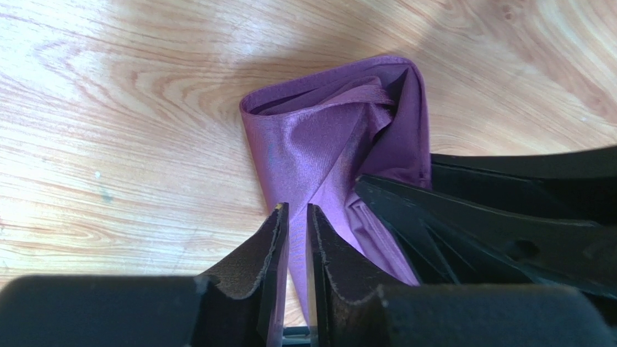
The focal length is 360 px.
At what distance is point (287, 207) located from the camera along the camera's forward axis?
0.471 ft

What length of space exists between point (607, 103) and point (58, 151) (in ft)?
1.193

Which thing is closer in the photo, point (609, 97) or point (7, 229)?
point (7, 229)

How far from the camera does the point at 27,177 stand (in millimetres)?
145

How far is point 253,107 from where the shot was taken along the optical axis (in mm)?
160

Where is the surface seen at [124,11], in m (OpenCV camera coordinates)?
(-0.066, -0.058, 0.124)

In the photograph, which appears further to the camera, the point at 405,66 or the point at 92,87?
the point at 405,66

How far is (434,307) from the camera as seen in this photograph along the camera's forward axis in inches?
1.26

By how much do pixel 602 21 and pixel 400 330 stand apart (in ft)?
0.912

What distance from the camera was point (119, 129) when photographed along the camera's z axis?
0.148m

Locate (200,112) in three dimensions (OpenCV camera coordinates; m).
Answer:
(-0.048, -0.027, 0.158)

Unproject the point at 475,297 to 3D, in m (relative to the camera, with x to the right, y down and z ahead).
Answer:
(0.015, 0.011, 0.033)

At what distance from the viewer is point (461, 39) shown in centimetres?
18.9

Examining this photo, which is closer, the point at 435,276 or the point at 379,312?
the point at 379,312

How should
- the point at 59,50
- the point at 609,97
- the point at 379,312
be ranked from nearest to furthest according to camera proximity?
the point at 379,312 → the point at 59,50 → the point at 609,97

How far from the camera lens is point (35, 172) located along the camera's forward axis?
0.146 meters

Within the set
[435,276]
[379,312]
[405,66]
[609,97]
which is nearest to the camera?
[379,312]

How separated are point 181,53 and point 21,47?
5.3 centimetres

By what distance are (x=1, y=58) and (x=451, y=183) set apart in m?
0.177

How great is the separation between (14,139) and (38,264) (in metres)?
0.072

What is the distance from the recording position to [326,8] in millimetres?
151

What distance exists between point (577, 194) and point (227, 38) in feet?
0.454

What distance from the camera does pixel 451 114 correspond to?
220 mm
